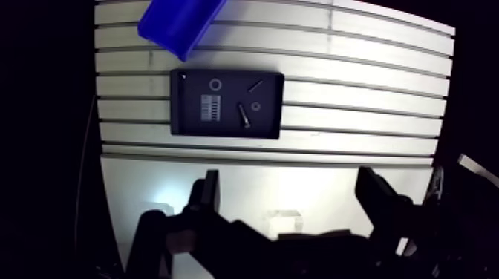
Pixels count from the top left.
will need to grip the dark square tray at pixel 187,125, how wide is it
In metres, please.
About 0.133m, judging by the image.
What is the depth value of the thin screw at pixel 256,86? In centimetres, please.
Roughly 53.3cm.
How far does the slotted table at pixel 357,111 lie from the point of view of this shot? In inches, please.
About 22.0in.
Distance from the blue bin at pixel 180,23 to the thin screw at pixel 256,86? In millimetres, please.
190mm
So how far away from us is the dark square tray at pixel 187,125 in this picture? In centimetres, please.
Its depth is about 55.8cm.
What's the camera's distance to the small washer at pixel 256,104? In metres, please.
Roughly 0.547m.
